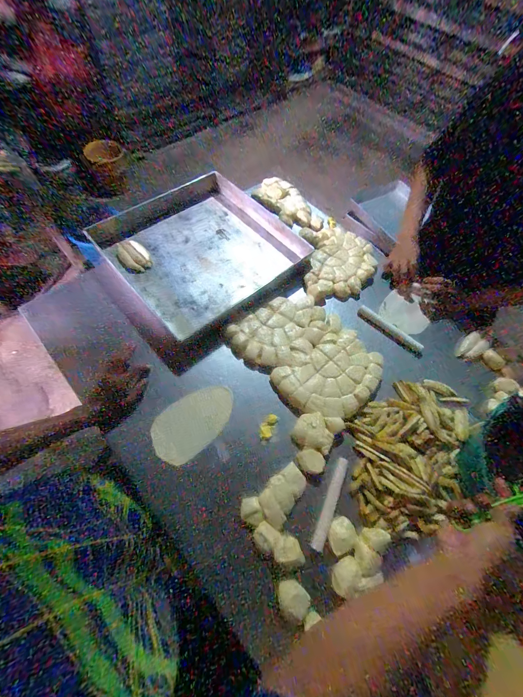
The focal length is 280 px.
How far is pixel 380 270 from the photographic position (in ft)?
2.596

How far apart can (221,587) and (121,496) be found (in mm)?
229

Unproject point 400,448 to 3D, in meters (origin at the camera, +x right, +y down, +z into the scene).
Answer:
(0.284, 0.205, 0.570)

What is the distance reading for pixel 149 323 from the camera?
2.171 feet

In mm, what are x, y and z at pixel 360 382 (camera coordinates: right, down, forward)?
(225, 77, 633)

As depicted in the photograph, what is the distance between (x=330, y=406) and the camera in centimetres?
61.4

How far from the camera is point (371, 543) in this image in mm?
502

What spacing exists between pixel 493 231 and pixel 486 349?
28.4cm

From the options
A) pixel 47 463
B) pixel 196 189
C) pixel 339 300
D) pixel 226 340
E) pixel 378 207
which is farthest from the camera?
pixel 378 207

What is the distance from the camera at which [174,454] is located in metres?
0.575

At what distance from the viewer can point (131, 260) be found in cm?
76.6

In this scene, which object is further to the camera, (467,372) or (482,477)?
(467,372)

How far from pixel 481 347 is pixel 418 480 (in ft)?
1.305

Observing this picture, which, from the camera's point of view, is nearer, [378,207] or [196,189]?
[196,189]

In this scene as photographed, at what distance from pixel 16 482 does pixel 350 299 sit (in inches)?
31.29

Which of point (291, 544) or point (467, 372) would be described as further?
point (467, 372)

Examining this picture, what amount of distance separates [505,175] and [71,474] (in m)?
1.082

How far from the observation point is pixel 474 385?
67.5 cm

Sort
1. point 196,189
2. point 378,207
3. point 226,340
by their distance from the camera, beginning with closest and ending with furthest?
1. point 226,340
2. point 196,189
3. point 378,207

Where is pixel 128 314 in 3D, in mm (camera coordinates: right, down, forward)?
(-312, -80, 653)

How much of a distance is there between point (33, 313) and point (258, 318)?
475mm

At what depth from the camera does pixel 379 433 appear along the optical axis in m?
0.591

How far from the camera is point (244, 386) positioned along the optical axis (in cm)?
64.1
